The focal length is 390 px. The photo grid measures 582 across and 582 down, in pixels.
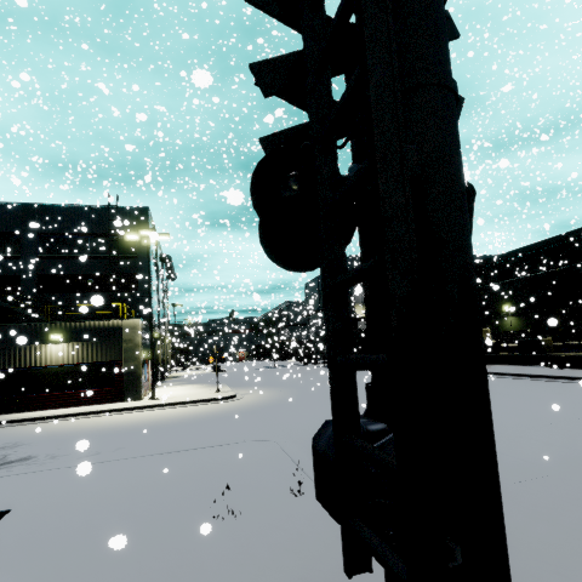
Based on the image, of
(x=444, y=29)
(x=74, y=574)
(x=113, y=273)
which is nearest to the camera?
(x=444, y=29)

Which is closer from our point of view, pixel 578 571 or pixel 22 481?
pixel 578 571

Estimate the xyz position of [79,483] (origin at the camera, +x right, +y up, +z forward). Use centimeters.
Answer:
(-426, -392, 797)

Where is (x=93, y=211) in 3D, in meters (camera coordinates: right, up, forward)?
(-15.70, 6.26, 32.56)

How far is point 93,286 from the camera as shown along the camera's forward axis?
31.6m

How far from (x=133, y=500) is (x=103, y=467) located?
285 cm

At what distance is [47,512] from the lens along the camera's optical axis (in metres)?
6.53

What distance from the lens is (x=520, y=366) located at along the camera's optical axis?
25.1 meters

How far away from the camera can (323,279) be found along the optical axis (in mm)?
2427

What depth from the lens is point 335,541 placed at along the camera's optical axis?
4583 millimetres

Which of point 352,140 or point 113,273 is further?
point 113,273

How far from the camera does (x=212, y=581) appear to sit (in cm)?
402

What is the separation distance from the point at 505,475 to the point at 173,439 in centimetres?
982

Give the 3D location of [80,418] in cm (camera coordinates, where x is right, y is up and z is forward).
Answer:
(-1024, -633, 1942)

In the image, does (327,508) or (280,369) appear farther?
(280,369)

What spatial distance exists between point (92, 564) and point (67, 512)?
2.24 meters

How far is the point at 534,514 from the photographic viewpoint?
5266 millimetres

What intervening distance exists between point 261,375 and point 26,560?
3747 centimetres

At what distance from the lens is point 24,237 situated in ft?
101

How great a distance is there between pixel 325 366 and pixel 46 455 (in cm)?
3880

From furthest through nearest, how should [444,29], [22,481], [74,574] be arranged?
[22,481] → [74,574] → [444,29]

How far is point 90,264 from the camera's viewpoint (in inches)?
1253

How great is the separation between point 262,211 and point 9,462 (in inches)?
515
